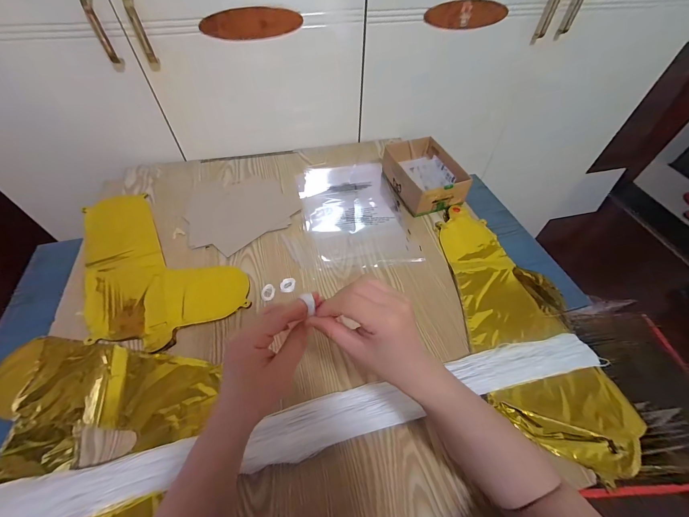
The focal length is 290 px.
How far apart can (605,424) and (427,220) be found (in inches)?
16.78

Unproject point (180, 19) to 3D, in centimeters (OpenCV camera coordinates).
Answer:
(-31.0, -45.2, 55.1)

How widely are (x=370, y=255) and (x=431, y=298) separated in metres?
0.140

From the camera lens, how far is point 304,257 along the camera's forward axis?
55.8cm

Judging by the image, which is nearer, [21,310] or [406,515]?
[406,515]

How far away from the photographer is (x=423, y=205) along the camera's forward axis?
605mm

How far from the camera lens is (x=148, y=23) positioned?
53.5 cm

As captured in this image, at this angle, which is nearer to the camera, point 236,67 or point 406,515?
point 406,515

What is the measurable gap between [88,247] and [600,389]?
900mm

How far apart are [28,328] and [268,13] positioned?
707mm

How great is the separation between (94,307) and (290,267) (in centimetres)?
32.7

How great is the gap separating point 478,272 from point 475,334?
0.127 meters

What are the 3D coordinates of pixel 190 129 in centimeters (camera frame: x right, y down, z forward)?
(-36.3, -30.4, 68.7)

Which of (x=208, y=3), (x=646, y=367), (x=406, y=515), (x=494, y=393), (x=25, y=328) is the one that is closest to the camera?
(x=406, y=515)

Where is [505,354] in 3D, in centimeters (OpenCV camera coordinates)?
(24.4, 14.6, 44.1)

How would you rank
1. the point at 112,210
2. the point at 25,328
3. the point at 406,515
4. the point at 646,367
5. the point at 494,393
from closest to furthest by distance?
the point at 406,515
the point at 494,393
the point at 25,328
the point at 112,210
the point at 646,367

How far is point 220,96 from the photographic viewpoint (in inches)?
25.83

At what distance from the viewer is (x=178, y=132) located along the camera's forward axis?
2.273ft

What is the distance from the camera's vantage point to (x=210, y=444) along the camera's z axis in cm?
23.4

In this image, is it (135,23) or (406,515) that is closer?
(406,515)

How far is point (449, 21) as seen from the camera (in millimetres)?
650

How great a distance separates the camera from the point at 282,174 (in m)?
0.724

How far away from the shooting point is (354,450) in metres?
0.372
